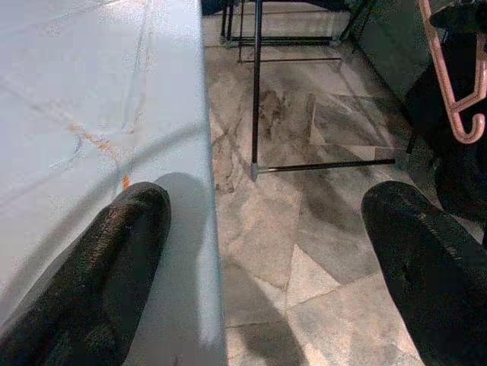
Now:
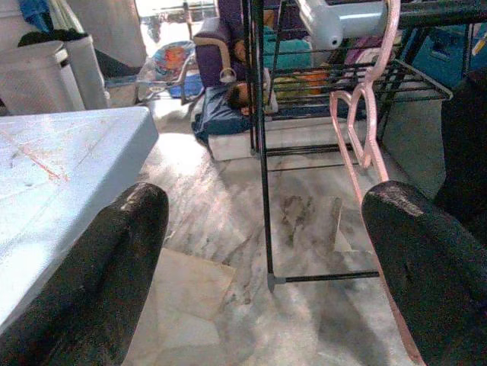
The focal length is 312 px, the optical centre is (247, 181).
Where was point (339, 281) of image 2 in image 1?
[315, 171]
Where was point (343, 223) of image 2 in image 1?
[317, 119]
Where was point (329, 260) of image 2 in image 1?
[305, 152]
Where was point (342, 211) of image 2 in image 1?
[315, 107]
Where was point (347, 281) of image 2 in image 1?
[322, 171]
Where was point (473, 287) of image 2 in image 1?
on the gripper
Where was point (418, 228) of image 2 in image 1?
on the gripper
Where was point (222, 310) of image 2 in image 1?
hidden
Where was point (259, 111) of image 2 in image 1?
out of view
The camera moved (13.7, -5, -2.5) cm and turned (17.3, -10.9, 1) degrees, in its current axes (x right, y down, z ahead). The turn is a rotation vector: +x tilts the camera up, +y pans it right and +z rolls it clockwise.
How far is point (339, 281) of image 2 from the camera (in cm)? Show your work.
Match in image 1: (315, 171)
Lens distortion: small
Corrected for the turn = (315, 171) rotated by (-17.3, 10.9, -1) degrees = (386, 268)
Shift in x = 386 − 339 = 47 px
Pixels from centre = 386 − 247 = 139 px
Depth = (focal length × move right − pixels from centre × move ahead) ÷ shift = (312 × 13.7 − 139 × (-2.5)) ÷ 47 = (4274.4 − (-347.5)) ÷ 47 = 4621.9 ÷ 47 = 98.3 cm
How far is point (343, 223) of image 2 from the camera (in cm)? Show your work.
Match in image 1: (317, 119)
Lens distortion: small
Corrected for the turn = (317, 119) rotated by (-17.3, 10.9, -1) degrees = (381, 212)
Shift in x = 381 − 343 = 38 px
Pixels from centre = 381 − 247 = 134 px
Depth = (focal length × move right − pixels from centre × move ahead) ÷ shift = (312 × 13.7 − 134 × (-2.5)) ÷ 38 = (4274.4 − (-335)) ÷ 38 = 4609.4 ÷ 38 = 121.3 cm
